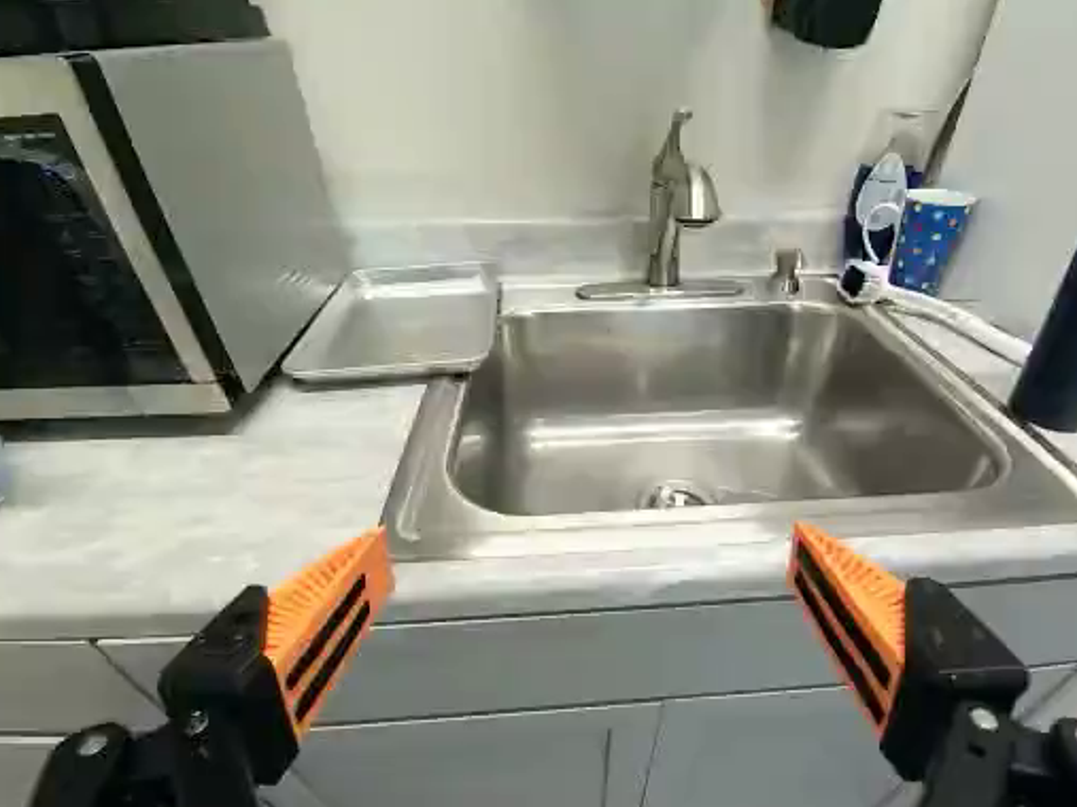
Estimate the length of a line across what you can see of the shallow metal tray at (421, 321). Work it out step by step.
Real span ≈ 23.7 cm
Edge pixels: (309, 327), (496, 318)
Span in pixels = √((496 - 309)² + (327 - 318)²) = 187 px
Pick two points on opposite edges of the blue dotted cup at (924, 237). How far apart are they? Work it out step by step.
Real span ≈ 7.5 cm
Edge pixels: (900, 231), (956, 245)
Span in pixels = √((956 - 900)² + (245 - 231)²) = 58 px
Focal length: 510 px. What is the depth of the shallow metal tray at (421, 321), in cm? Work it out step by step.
Distance from the camera = focal length · real span / span in pixels = 510 · 23.7 / 187 = 64.6 cm
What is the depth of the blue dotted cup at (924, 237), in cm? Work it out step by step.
Distance from the camera = focal length · real span / span in pixels = 510 · 7.5 / 58 = 65.9 cm
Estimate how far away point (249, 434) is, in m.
0.509
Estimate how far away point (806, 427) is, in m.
0.804
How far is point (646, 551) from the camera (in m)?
0.393
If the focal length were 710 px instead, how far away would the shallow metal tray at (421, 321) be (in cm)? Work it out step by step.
Distance from the camera = focal length · real span / span in pixels = 710 · 23.7 / 187 = 90.0 cm
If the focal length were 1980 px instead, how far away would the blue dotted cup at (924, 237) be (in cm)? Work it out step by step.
Distance from the camera = focal length · real span / span in pixels = 1980 · 7.5 / 58 = 256.0 cm
